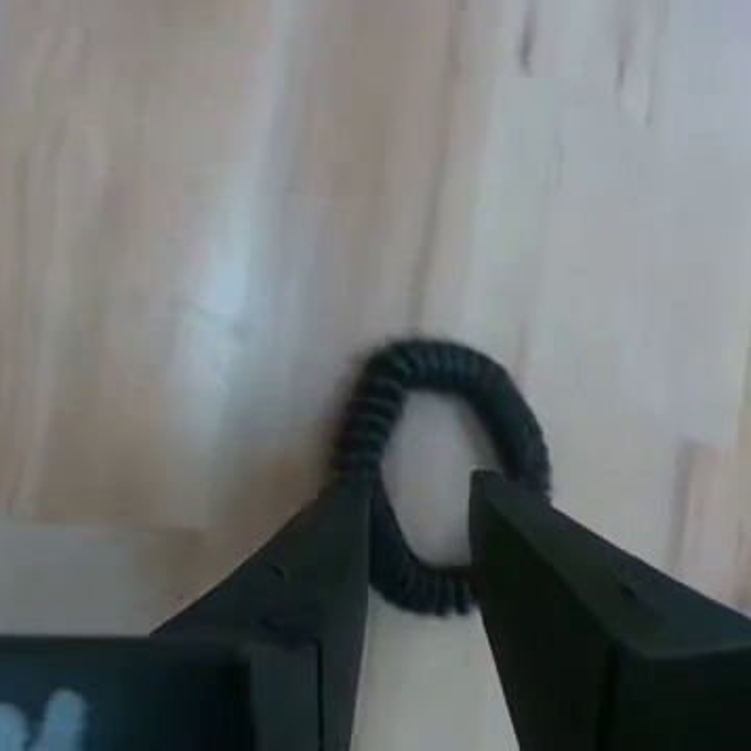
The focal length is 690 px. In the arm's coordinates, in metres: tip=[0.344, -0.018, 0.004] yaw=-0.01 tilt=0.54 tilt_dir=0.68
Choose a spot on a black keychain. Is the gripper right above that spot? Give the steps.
Black keychain: pixel (428, 484)
Where the gripper would land: (368, 472)
Gap right in the picture ≈ 0.013 m
Gap up in the picture ≈ -0.003 m
Picture right, in the arm's axes = (cos(yaw), sin(yaw)) = (cos(-0.01), sin(-0.01)) = (1.000, -0.010)
Picture up, in the arm's axes = (-sin(yaw), cos(yaw)) = (0.010, 1.000)
Move = gap right * picture right + gap up * picture up = 0.013 * (1.000, -0.010) + (-0.003) * (0.010, 1.000) = (0.013, -0.003) m
Target = tip + move = (0.344, -0.018) + (0.013, -0.003) = (0.357, -0.021) m
Distance to move = sqrt(0.013^2 + (-0.003)^2) = 0.013 m
Lined up (within 0.02 m)? 0.013 < 0.02, so yes
